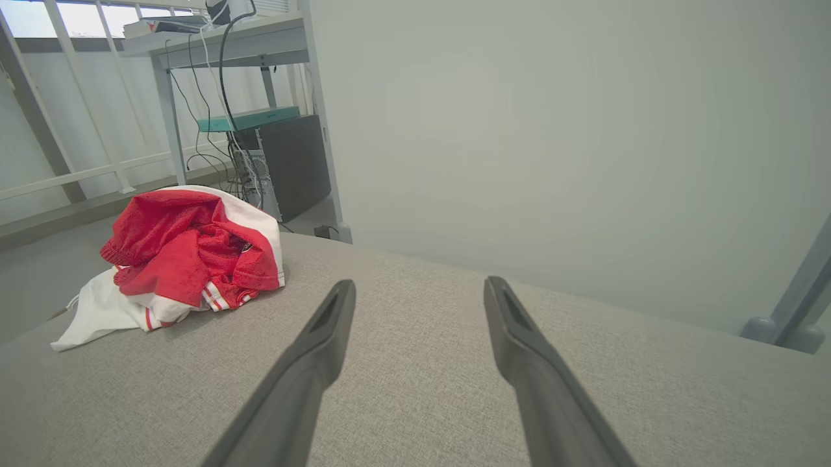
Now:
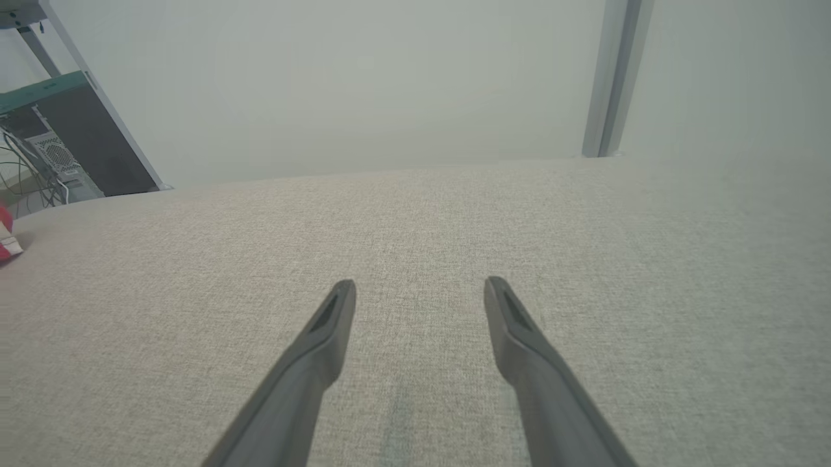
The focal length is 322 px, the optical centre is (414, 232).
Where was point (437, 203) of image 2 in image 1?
[677, 378]
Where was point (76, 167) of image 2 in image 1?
[267, 180]
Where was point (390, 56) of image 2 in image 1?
[589, 176]
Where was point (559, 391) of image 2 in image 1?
on the gripper
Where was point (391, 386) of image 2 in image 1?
out of view
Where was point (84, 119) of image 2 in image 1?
[285, 145]
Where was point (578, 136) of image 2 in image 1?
[771, 299]
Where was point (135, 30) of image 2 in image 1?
[371, 104]
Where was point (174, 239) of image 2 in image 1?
[420, 324]
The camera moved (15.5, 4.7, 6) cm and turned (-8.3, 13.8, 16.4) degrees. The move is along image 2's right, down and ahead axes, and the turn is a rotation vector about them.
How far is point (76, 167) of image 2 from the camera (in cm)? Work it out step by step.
Same point in image 1: (267, 180)
Lens distortion: too large to triangulate
Depth by eye: about 90.4 cm
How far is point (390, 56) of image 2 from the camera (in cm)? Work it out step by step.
Same point in image 1: (589, 176)
Lens distortion: small
Corrected for the turn = (589, 176) rotated by (8.3, -13.8, -16.4) degrees = (477, 99)
Shift in x = 477 - 390 = 87 px
Pixels from centre = 477 - 414 = 63 px
Depth = (focal length * move right - pixels from centre * move ahead) / shift = (322 * 15.5 - 63 * 6) / 87 = (4991 - 378) / 87 = 4613 / 87 = 53.0 cm
